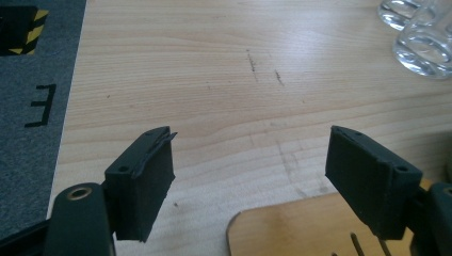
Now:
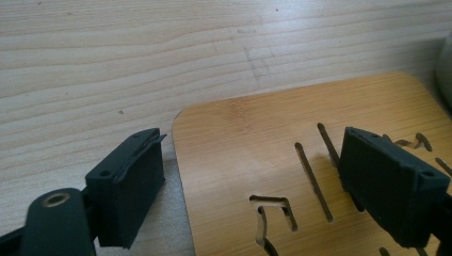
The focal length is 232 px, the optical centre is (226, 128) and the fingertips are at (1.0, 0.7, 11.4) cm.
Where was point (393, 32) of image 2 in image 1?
[406, 124]
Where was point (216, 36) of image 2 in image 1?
[253, 129]
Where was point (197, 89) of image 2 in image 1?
[239, 183]
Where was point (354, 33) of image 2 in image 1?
[371, 125]
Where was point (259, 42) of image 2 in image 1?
[289, 135]
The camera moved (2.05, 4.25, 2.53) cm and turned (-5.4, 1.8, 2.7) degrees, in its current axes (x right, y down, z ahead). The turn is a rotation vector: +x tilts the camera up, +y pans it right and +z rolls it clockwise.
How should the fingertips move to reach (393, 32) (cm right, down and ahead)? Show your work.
Match in image 1: (406, 124)
Lens distortion: small
With the camera's turn undone = (406, 124) rotated by (5.4, -1.8, -2.7) degrees = (395, 94)
Disparity in y = 94 - 32 = 62 px
Pixels from centre = 94 - 128 = -34 px
Depth = (focal length * move down - pixels from centre * move ahead) / disparity = (232 * 4.25 - (-34) * 2.53) / 62 = (986 - (-86.02)) / 62 = 1072.02 / 62 = 17.3 cm
Right of the camera ≈ 12.6 cm
Down from the camera ≈ -7.2 cm
From the fingertips = (right, down, depth) - fingertips = (12.6, -7.2, 17.3) - (1.0, 0.7, 11.4) = (11.6, -7.9, 5.9) cm
Would the fingertips close on that exact spot? no
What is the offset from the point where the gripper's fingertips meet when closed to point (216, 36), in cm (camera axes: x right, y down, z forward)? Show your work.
Match in image 1: (253, 129)
Lens distortion: small
With the camera's turn undone = (253, 129) rotated by (5.4, -1.8, -2.7) degrees = (245, 106)
Disparity in y = 106 - 36 = 70 px
Pixels from centre = 106 - 128 = -22 px
Depth = (focal length * move down - pixels from centre * move ahead) / disparity = (232 * 4.25 - (-22) * 2.53) / 70 = (986 - (-55.66)) / 70 = 1041.66 / 70 = 14.9 cm
Right of the camera = (x - centre x) * depth / focal length = (216 - 226) * 14.9 / 232 = -0.6 cm
Down from the camera = (y - centre y) * depth / focal length = (36 - 128) * 14.9 / 232 = -5.9 cm
From the fingertips = (right, down, depth) - fingertips = (-0.6, -5.9, 14.9) - (1.0, 0.7, 11.4) = (-1.6, -6.6, 3.5) cm
Would the fingertips close on that exact spot? no
